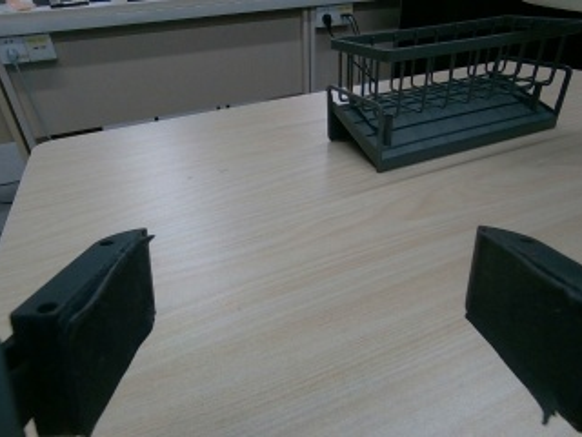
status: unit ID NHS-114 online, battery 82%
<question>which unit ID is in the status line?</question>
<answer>NHS-114</answer>
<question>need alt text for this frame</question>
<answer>A dark wire rack sits on a light wood-grain table, seen between two black gripper fingers.</answer>
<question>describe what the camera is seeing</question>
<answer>Two dark gripper fingers frame a mostly bare light wood-grain table with a dark wire rack towards the back right, and a grey partition with power outlets behind it.</answer>
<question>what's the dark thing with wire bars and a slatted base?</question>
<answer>A dish rack or wire basket</answer>
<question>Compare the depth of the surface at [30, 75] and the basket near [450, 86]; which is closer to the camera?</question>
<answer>the basket near [450, 86]</answer>
